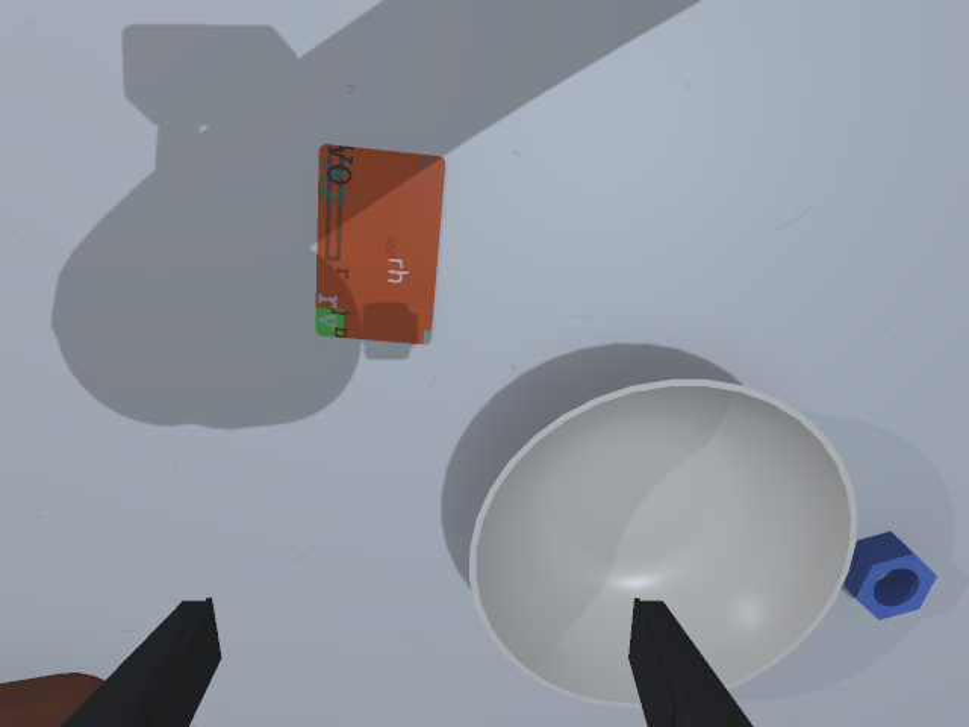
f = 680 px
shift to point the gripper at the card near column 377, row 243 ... 35 mm left / 38 mm up
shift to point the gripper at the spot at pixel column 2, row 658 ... 253 mm left / 189 mm down
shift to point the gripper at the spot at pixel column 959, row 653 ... 300 mm right / 214 mm down
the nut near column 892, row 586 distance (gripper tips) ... 354 mm
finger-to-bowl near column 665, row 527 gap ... 259 mm
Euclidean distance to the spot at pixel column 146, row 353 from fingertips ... 245 mm
